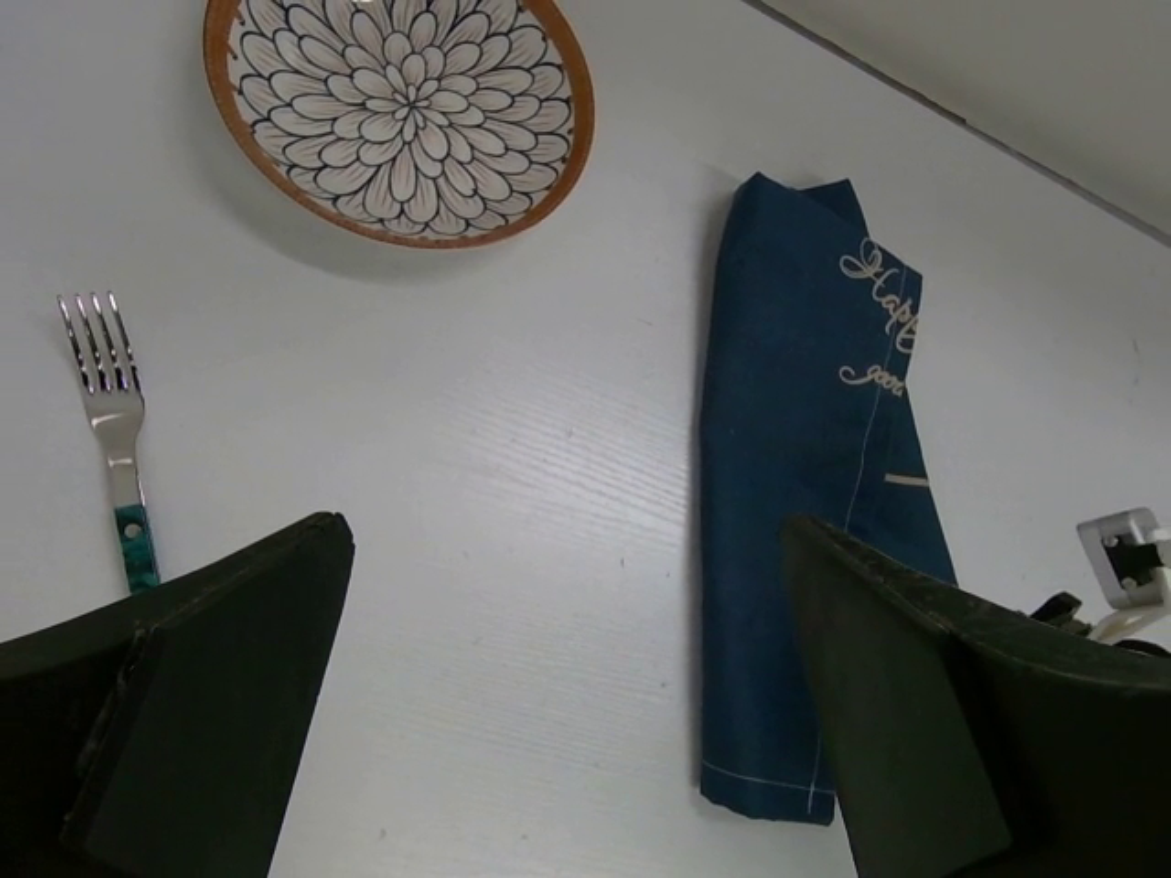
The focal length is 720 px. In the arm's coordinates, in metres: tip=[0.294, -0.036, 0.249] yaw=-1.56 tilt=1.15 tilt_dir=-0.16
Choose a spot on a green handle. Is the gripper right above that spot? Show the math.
Green handle: at (136, 540)
Spot straight below the gripper: (420, 581)
Offset right in the image: about -0.129 m
Offset up in the image: about 0.017 m
Image right, in the arm's axes = (cos(yaw), sin(yaw)) = (cos(-1.56), sin(-1.56)) = (0.011, -1.000)
Image up, in the arm's axes = (-sin(yaw), cos(yaw)) = (1.000, 0.011)
Move = offset right * image right + offset up * image up = -0.129 * (0.011, -1.000) + 0.017 * (1.000, 0.011) = (0.016, 0.129) m
Goal = tip + move = (0.294, -0.036) + (0.016, 0.129) = (0.310, 0.093) m
Length of the move = sqrt(0.016^2 + 0.129^2) = 0.130 m
Lined up (within 0.02 m)? 0.130 >= 0.02, so no
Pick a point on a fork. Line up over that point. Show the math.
Fork: at (112, 388)
Spot straight below the gripper: (420, 581)
Offset right in the image: about -0.148 m
Offset up in the image: about 0.089 m
Image right, in the arm's axes = (cos(yaw), sin(yaw)) = (cos(-1.56), sin(-1.56)) = (0.011, -1.000)
Image up, in the arm's axes = (-sin(yaw), cos(yaw)) = (1.000, 0.011)
Move = offset right * image right + offset up * image up = -0.148 * (0.011, -1.000) + 0.089 * (1.000, 0.011) = (0.087, 0.149) m
Goal = tip + move = (0.294, -0.036) + (0.087, 0.149) = (0.381, 0.113) m
Length of the move = sqrt(0.087^2 + 0.149^2) = 0.173 m
Already lined up (within 0.02 m)? 0.173 >= 0.02, so no
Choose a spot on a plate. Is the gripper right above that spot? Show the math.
Plate: at (425, 123)
Spot straight below the gripper: (420, 581)
Offset right in the image: about -0.011 m
Offset up in the image: about 0.260 m
Image right, in the arm's axes = (cos(yaw), sin(yaw)) = (cos(-1.56), sin(-1.56)) = (0.011, -1.000)
Image up, in the arm's axes = (-sin(yaw), cos(yaw)) = (1.000, 0.011)
Move = offset right * image right + offset up * image up = -0.011 * (0.011, -1.000) + 0.260 * (1.000, 0.011) = (0.260, 0.014) m
Goal = tip + move = (0.294, -0.036) + (0.260, 0.014) = (0.554, -0.022) m
Length of the move = sqrt(0.260^2 + 0.014^2) = 0.260 m
Lined up (within 0.02 m)? 0.260 >= 0.02, so no
